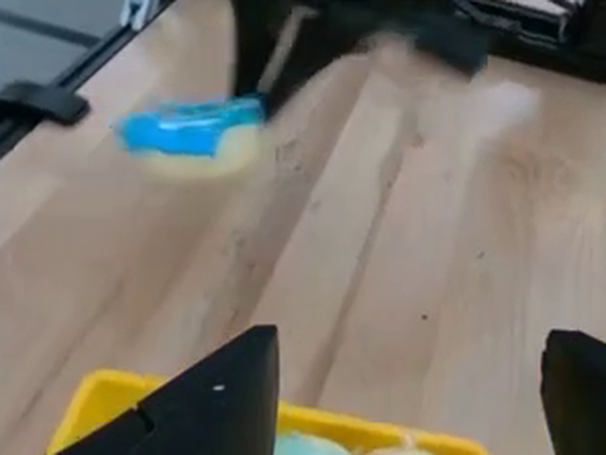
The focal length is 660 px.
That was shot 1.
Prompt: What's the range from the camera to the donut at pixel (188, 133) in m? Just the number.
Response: 0.355

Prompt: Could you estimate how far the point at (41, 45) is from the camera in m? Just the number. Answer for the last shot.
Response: 2.047

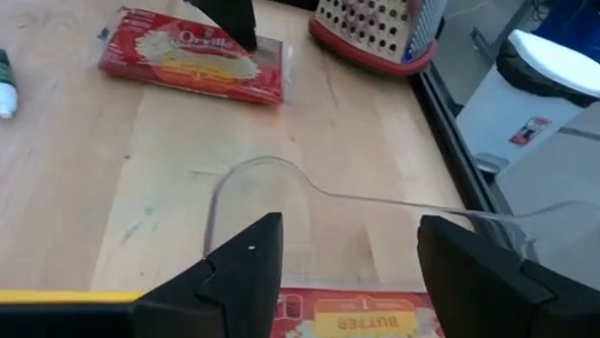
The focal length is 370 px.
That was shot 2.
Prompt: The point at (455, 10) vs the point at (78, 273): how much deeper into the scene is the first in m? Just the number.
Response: 2.883

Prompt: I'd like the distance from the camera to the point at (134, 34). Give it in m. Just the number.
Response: 0.342

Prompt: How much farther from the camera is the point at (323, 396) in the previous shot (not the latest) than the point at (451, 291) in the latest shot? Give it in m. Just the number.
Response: 0.229

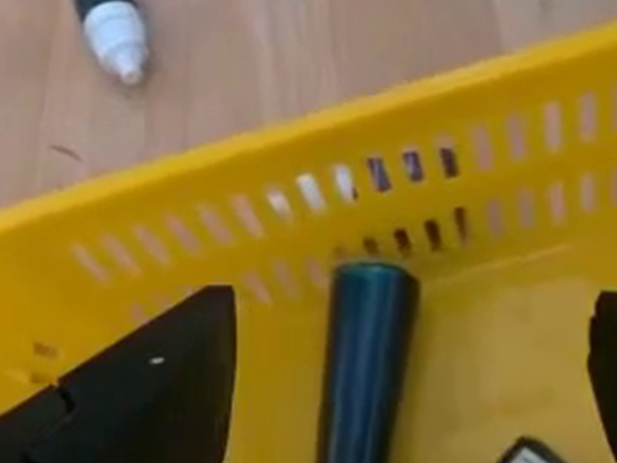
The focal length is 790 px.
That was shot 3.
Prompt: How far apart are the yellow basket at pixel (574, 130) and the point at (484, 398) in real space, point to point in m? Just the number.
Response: 0.060

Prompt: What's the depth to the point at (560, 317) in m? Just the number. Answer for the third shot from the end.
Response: 0.362

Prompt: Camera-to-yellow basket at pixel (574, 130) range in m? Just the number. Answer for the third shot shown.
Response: 0.152

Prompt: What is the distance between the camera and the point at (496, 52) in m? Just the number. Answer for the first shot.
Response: 0.567

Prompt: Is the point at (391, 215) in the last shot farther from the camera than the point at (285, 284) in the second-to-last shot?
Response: No.

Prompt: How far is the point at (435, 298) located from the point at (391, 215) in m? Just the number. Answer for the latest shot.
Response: 0.027

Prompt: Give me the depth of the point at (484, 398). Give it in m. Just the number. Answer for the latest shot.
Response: 0.169

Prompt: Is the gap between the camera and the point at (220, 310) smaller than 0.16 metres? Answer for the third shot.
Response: Yes.

